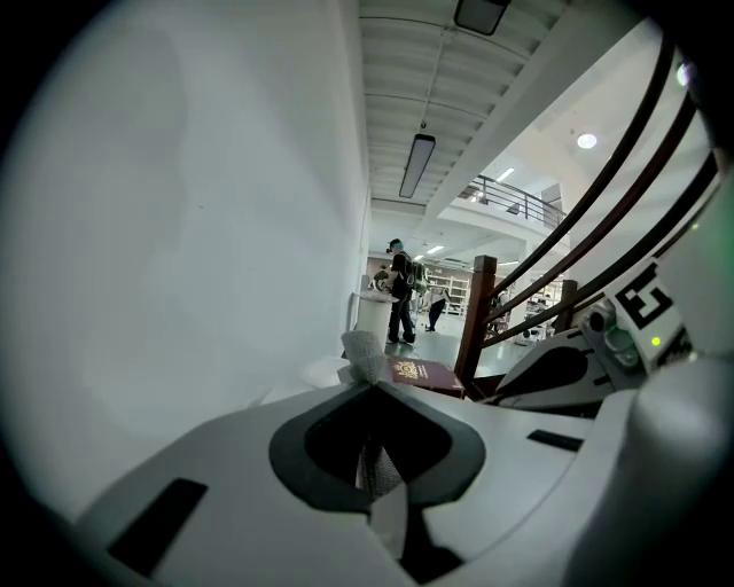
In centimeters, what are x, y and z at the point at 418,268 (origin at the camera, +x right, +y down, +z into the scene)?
(71.0, -40.0, 251.2)

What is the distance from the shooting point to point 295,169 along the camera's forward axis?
438 mm

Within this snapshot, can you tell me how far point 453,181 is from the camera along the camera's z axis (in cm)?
205.7

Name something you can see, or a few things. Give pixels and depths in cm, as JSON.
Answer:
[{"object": "cloth", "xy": [364, 355], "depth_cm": 11.0}]

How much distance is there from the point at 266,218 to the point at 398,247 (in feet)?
8.294

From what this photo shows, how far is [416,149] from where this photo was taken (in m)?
1.353

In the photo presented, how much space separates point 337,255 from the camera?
3.902ft

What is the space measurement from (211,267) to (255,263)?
0.413 ft

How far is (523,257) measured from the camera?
10.702 ft

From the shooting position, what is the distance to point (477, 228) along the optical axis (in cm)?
336.0

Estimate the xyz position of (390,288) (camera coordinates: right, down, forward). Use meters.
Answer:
(0.298, -0.108, 2.544)

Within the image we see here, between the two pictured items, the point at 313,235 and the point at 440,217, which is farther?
the point at 440,217

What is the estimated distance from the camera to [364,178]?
1.899m

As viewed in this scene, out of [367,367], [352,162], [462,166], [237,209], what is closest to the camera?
[367,367]

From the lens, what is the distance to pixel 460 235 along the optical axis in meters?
4.153

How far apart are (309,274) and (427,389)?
2.002 ft

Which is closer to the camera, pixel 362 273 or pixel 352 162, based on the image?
pixel 352 162

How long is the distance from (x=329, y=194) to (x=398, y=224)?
3.894m
